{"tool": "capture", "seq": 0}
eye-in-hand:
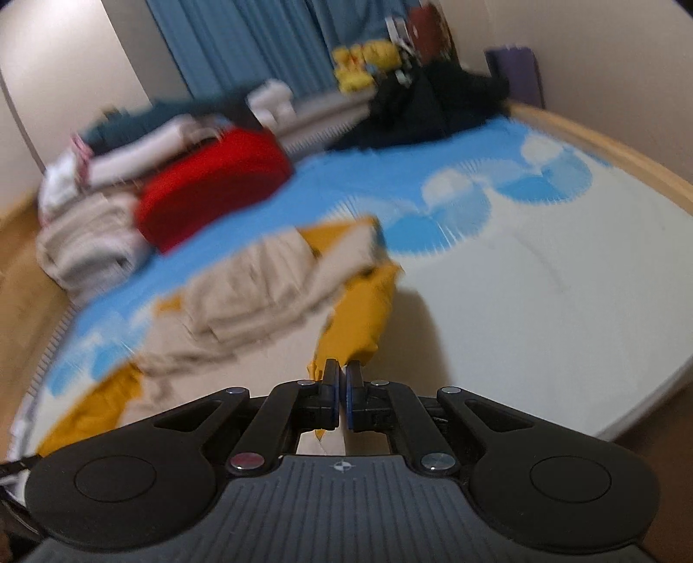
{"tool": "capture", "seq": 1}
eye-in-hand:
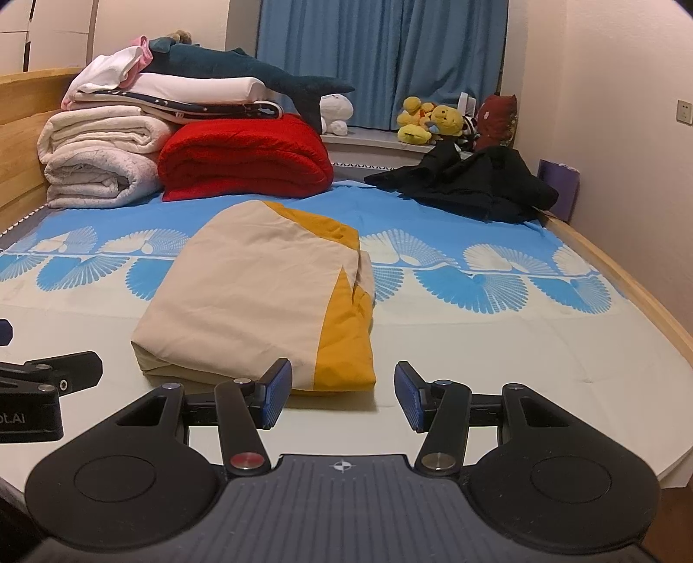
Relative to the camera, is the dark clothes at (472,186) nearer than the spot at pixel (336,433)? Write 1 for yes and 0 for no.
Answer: 0
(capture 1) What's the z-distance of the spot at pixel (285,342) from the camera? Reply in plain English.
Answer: Close to 35.7 cm.
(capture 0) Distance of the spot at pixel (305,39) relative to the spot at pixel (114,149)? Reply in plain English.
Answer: That's roughly 142.5 cm.
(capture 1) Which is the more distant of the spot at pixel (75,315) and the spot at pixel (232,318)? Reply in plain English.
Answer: The spot at pixel (75,315), by depth.
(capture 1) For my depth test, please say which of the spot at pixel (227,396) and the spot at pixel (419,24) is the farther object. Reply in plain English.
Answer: The spot at pixel (419,24) is the more distant one.
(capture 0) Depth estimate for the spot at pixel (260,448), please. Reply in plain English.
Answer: Looks like 6.1 cm.
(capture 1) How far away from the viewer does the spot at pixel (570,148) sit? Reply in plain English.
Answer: Around 125.0 cm.
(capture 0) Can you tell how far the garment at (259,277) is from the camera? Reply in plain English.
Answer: Roughly 57.0 cm.
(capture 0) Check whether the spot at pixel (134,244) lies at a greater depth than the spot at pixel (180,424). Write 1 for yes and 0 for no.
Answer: 1
